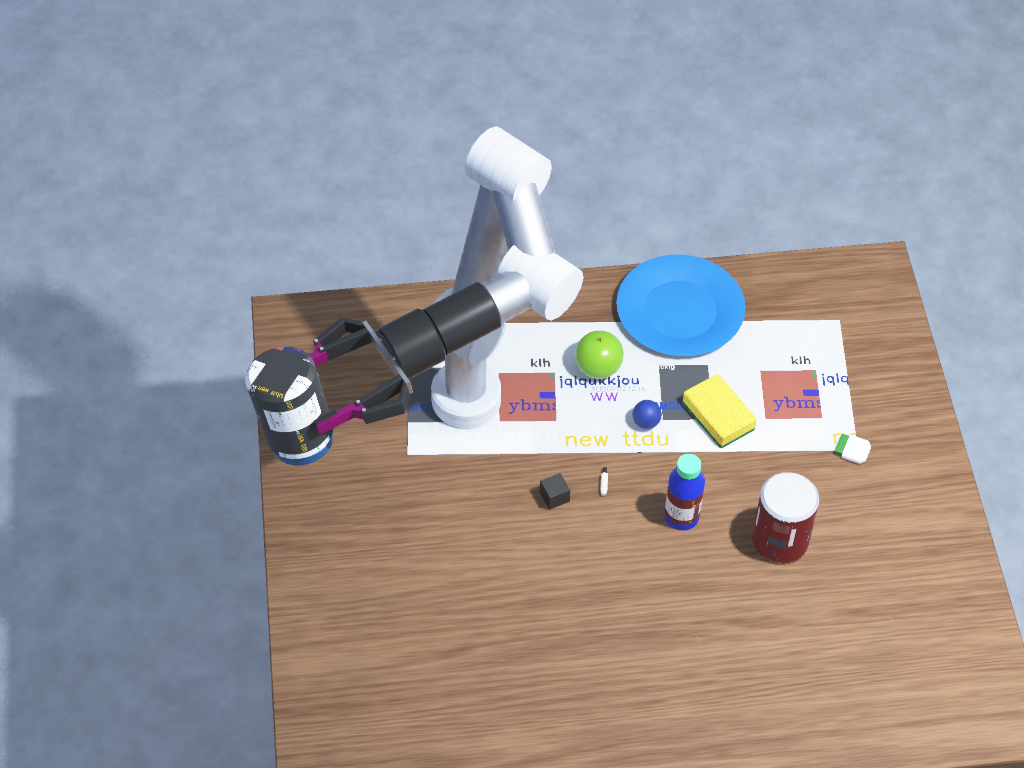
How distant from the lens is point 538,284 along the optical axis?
2.418m

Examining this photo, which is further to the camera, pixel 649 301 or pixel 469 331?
pixel 649 301

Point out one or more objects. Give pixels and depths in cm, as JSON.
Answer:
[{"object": "ball", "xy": [647, 414], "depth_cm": 270.7}, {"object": "sponge", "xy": [719, 411], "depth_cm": 272.0}]

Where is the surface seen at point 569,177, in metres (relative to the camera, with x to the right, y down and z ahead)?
(0.108, -0.388, 3.811)

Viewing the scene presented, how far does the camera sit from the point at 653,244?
371.8 centimetres

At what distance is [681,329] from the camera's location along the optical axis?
283.1 cm

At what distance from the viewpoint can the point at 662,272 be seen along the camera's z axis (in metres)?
2.882

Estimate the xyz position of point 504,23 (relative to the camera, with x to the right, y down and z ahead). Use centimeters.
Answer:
(-1.5, -72.0, 404.7)

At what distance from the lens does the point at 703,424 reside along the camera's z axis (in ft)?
8.959

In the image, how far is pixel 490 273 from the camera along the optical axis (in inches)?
99.93

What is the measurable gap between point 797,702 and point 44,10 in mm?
2319

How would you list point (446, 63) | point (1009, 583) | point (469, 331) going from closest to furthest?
point (469, 331)
point (1009, 583)
point (446, 63)

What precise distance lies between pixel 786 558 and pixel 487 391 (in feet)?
1.504

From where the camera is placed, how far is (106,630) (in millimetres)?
3243

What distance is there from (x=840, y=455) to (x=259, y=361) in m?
0.829

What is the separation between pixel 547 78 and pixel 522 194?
1.566 m

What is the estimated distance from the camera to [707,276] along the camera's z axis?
2.878 meters

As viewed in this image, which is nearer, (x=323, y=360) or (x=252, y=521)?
(x=323, y=360)
